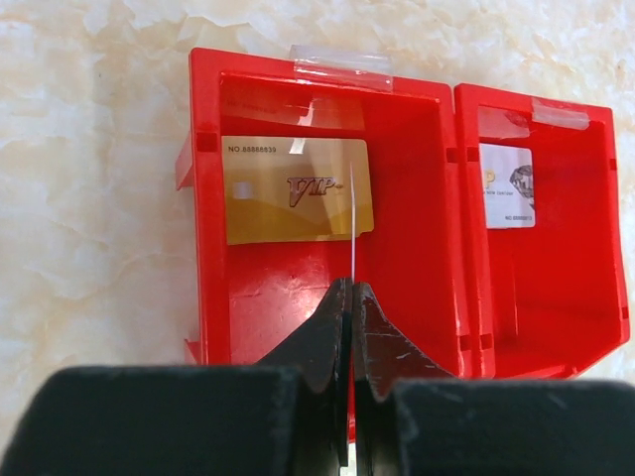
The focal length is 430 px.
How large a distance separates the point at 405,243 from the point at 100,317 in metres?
0.16

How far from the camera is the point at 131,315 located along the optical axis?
8.60 inches

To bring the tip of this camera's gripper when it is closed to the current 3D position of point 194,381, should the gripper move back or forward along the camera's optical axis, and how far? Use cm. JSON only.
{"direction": "back", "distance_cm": 11.5}

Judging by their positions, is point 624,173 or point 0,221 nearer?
point 0,221

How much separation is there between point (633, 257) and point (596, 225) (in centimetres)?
16.6

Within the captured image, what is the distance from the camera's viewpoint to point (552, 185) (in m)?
0.27

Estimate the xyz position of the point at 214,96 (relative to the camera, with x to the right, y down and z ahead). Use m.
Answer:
(-0.037, -0.051, 0.159)

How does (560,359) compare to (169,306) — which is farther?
(560,359)

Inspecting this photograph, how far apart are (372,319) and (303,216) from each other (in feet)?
0.45

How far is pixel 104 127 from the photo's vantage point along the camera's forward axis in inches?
8.61

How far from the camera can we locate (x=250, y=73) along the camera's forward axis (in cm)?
16.4

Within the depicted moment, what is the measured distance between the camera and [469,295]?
0.646ft

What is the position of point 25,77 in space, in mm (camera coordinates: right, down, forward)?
(-135, -74, 208)

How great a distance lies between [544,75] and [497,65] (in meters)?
0.05

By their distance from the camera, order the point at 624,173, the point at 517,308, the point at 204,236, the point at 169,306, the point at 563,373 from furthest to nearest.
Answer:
the point at 624,173, the point at 517,308, the point at 563,373, the point at 169,306, the point at 204,236

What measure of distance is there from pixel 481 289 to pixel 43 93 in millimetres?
226

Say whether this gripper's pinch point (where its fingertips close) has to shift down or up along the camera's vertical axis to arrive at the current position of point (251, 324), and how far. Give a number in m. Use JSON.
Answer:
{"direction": "down", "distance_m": 0.028}

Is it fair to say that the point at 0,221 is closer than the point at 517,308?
Yes

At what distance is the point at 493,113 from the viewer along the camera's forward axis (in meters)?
0.21

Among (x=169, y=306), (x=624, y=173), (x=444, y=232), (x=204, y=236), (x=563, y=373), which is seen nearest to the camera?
(x=204, y=236)

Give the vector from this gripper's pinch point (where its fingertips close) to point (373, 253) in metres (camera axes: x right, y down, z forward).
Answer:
(0.023, -0.010, 0.109)

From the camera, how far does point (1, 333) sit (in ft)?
0.66

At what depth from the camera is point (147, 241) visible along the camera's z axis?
0.22 metres

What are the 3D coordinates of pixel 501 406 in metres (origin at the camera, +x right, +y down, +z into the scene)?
(0.014, 0.012, 0.030)

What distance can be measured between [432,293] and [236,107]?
12.6cm

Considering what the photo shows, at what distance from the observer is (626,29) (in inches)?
14.89

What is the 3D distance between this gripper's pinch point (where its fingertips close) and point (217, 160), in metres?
0.07
